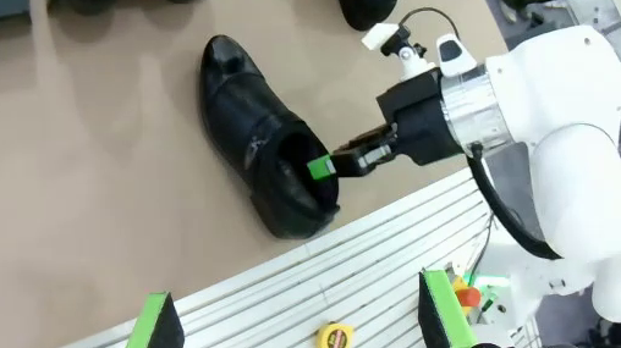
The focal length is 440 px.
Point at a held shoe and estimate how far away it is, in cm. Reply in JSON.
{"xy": [260, 142], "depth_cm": 48.0}
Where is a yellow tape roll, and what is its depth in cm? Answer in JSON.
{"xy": [330, 338], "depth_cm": 69.8}
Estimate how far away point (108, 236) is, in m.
0.47
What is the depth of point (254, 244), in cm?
54.5
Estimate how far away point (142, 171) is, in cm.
50.1
